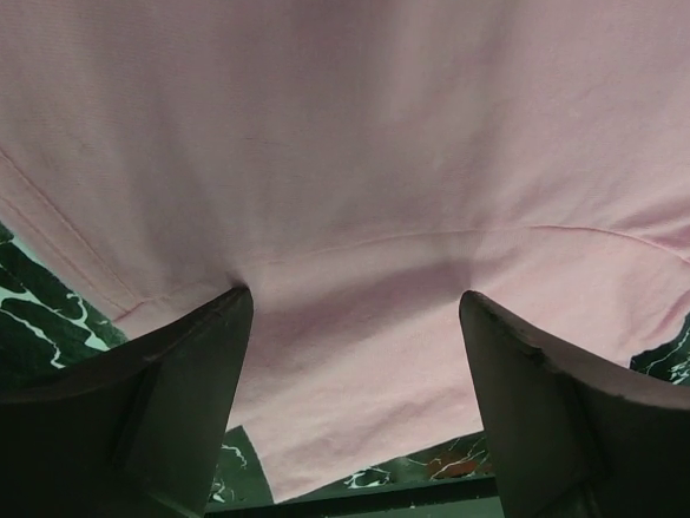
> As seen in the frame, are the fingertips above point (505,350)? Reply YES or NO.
YES
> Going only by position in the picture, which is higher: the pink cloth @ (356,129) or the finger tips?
the pink cloth @ (356,129)
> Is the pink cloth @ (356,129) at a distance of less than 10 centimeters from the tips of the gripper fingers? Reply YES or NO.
YES
